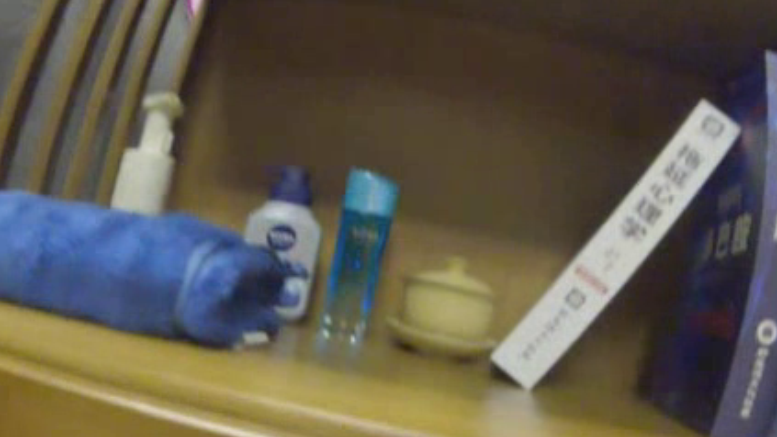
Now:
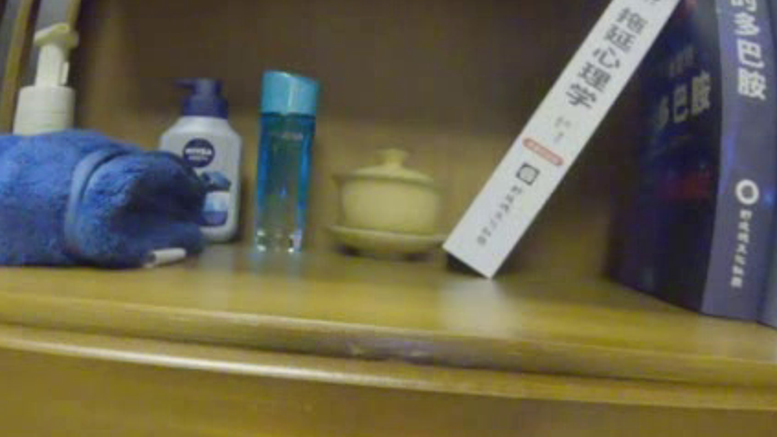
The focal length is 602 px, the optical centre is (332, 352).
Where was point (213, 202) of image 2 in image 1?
[290, 287]
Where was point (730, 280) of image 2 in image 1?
[739, 410]
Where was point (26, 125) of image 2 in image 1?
[129, 189]
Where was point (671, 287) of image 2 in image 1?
[689, 410]
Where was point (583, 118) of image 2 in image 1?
[632, 250]
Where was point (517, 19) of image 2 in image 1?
[589, 135]
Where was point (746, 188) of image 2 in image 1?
[767, 328]
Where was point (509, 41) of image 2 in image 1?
[580, 156]
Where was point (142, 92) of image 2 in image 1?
[234, 167]
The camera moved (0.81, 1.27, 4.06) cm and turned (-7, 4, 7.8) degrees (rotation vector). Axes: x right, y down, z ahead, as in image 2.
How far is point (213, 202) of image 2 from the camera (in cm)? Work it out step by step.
Same point in image 1: (290, 287)
Lens distortion: too large to triangulate
Estimated depth ≈ 40.3 cm
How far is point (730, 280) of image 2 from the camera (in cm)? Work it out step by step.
Same point in image 1: (739, 410)
Lens distortion: too large to triangulate
Estimated depth ≈ 24.3 cm
